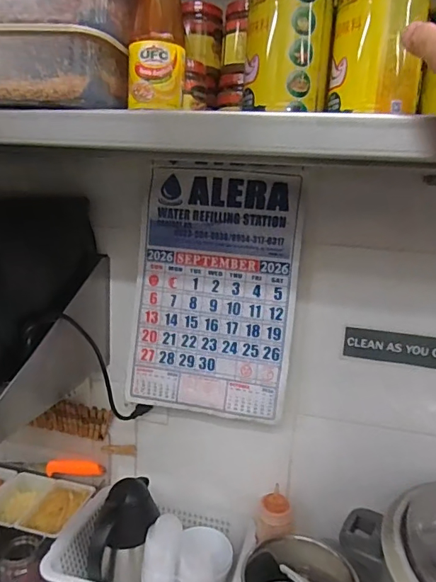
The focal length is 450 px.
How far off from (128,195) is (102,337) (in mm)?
265

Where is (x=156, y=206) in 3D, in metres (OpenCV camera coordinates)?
(-0.106, -0.146, 0.774)

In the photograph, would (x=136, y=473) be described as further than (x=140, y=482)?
Yes

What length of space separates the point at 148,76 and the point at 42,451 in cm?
76.9

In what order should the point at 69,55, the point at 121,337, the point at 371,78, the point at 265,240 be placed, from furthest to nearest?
the point at 121,337
the point at 265,240
the point at 371,78
the point at 69,55

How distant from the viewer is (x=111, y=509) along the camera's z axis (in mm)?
713

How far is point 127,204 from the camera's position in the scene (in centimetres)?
80.2

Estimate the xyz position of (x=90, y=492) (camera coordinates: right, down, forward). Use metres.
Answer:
(-0.252, 0.397, 0.885)

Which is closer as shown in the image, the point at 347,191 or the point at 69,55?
the point at 69,55

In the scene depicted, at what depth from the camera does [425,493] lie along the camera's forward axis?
63.8 cm

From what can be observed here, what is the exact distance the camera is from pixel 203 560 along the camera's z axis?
705 mm

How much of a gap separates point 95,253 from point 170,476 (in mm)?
454

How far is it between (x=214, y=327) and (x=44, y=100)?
43.1 centimetres

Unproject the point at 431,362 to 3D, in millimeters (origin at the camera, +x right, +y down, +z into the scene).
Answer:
(339, 114, 713)

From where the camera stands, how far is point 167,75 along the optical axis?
1.529 ft

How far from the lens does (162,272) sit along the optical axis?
780 mm

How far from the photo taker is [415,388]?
2.927 ft

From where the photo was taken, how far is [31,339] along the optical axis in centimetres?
64.3

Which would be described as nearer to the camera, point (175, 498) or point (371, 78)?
point (371, 78)

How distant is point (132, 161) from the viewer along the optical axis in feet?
2.533

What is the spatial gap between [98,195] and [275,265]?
34.4cm

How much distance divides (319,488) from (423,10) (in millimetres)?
741

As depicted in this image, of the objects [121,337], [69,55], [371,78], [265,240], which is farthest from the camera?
[121,337]
